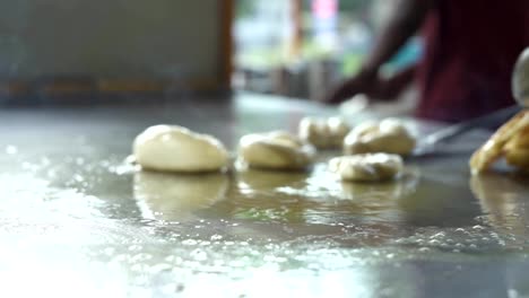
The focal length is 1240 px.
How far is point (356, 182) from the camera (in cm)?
101.0
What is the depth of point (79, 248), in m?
0.835
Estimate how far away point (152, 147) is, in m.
1.042
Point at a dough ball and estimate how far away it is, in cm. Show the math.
Position in the image: (179, 150)
Endpoints: (132, 146), (227, 156)
Size in pixels = √((227 - 132)² + (156 - 146)²) = 96 px
Real size ≈ 8.0 cm
Depth = focal length · real size / size in pixels = 1240 · 8.0 / 96 = 103.3 cm
